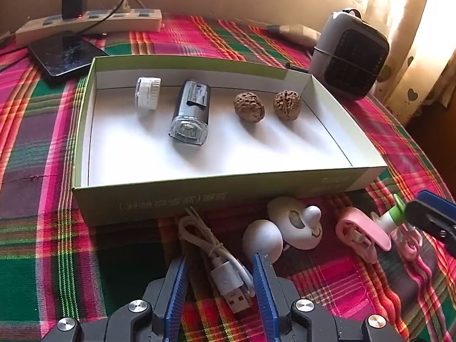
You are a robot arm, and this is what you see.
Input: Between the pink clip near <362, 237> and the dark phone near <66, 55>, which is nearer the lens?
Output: pink clip
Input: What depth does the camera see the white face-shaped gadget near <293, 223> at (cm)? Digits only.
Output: 13
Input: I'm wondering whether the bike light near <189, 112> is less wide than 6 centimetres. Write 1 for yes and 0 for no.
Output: 1
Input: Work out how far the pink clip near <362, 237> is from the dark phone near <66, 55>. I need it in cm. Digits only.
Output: 35
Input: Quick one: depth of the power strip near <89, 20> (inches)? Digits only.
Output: 10
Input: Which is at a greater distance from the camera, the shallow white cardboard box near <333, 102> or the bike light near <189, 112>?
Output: shallow white cardboard box
